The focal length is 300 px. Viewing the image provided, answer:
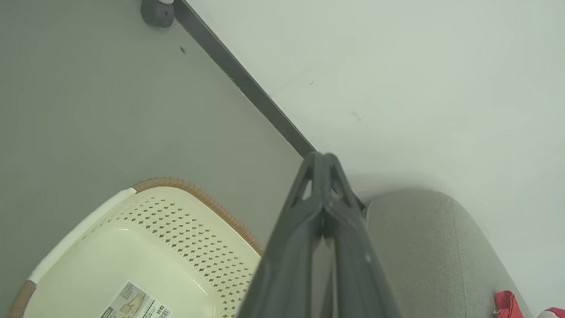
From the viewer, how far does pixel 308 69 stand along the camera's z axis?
0.682m

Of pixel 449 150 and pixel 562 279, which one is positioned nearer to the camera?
pixel 449 150

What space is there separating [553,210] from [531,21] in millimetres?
519

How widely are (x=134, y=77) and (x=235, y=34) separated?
23.9 centimetres

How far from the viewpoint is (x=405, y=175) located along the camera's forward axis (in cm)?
78.4

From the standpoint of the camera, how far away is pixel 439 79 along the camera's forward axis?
0.587 m

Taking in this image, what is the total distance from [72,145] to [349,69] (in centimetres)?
52.7

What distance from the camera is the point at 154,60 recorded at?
62.9 cm

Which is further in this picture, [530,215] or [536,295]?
[536,295]

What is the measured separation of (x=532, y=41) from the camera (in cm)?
48.0

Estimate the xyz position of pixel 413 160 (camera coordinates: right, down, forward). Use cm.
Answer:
(34.3, 0.4, 74.3)

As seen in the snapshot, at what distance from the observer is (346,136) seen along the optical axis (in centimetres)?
76.6

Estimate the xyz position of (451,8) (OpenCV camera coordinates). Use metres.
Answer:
(0.309, -0.278, 0.498)

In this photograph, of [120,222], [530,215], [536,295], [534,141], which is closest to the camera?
[120,222]

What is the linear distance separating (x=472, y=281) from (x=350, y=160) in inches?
16.02

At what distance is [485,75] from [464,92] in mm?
50

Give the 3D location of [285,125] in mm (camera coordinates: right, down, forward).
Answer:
(9, -91, 811)

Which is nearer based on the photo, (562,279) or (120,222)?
(120,222)

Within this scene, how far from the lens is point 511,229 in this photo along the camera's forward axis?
30.37 inches

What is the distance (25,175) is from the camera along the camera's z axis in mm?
422

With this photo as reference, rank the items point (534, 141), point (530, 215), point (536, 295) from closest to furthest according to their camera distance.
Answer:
point (534, 141)
point (530, 215)
point (536, 295)

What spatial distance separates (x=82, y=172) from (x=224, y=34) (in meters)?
0.417

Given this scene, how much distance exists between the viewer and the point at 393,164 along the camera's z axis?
2.535 ft
